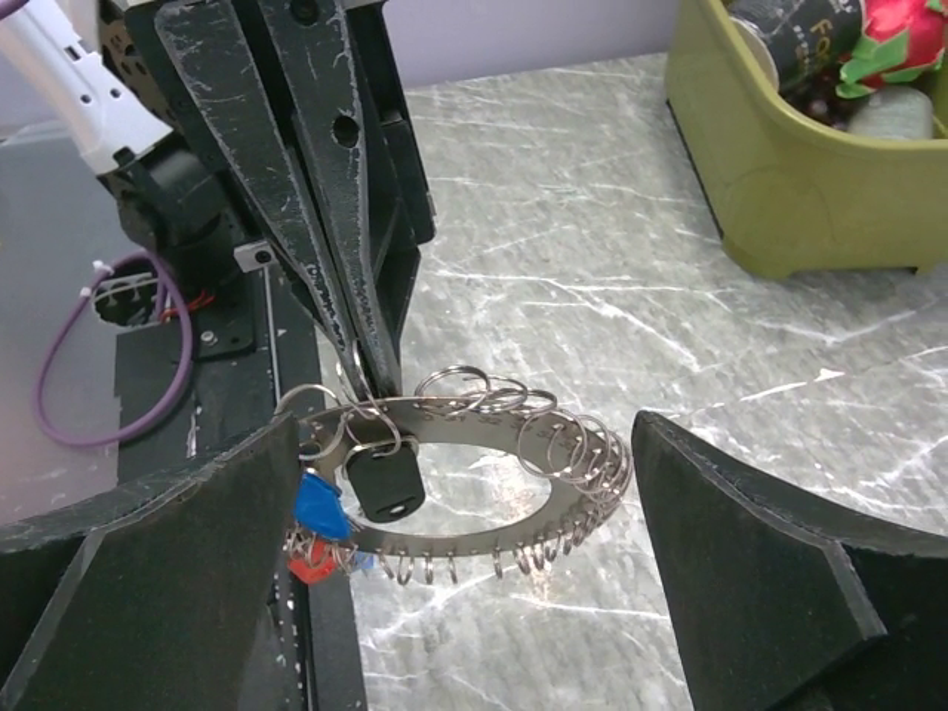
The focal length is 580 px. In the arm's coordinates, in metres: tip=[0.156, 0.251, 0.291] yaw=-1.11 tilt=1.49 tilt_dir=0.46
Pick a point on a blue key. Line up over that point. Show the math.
Blue key: pixel (320, 511)
Spot straight below the gripper: (474, 631)
Error right in the picture ≈ -0.051 m
Error up in the picture ≈ 0.001 m
Picture right, in the arm's axes = (cos(yaw), sin(yaw)) = (cos(-1.11), sin(-1.11)) = (0.445, -0.896)
Picture up, in the arm's axes = (-sin(yaw), cos(yaw)) = (0.896, 0.445)
Move = error right · picture right + error up · picture up = -0.051 · (0.445, -0.896) + 0.001 · (0.896, 0.445) = (-0.022, 0.046) m
Target = tip + move = (0.156, 0.251) + (-0.022, 0.046) = (0.134, 0.297) m
Length of the move = √((-0.022)² + 0.046²) = 0.051 m
Already lined up (within 0.02 m)? 0.051 ≥ 0.02, so no
